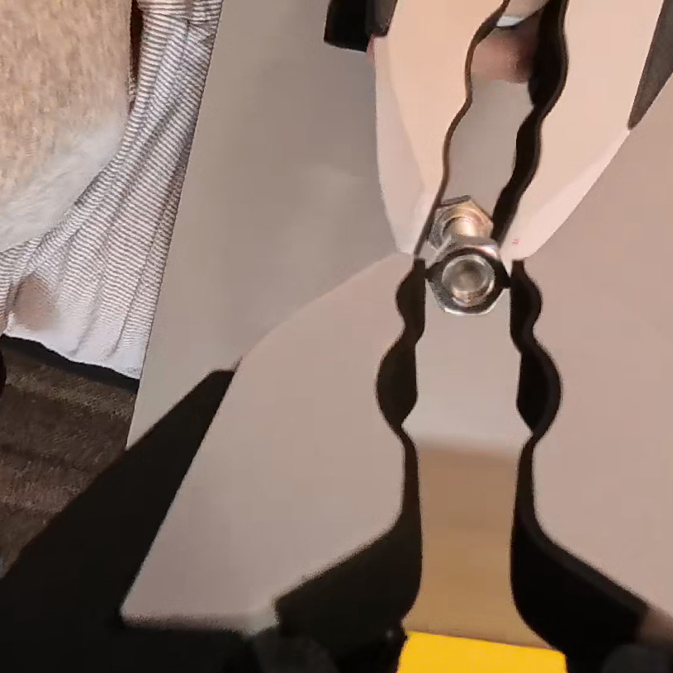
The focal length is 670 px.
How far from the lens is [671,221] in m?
0.32

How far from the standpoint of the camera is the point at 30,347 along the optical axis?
607 millimetres

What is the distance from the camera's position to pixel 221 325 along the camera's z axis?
0.38 meters

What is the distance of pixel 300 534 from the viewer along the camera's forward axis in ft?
0.25

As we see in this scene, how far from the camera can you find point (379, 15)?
0.16 meters

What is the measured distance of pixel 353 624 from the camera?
7.4 centimetres

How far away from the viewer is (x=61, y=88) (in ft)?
1.05

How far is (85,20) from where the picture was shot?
1.038 feet
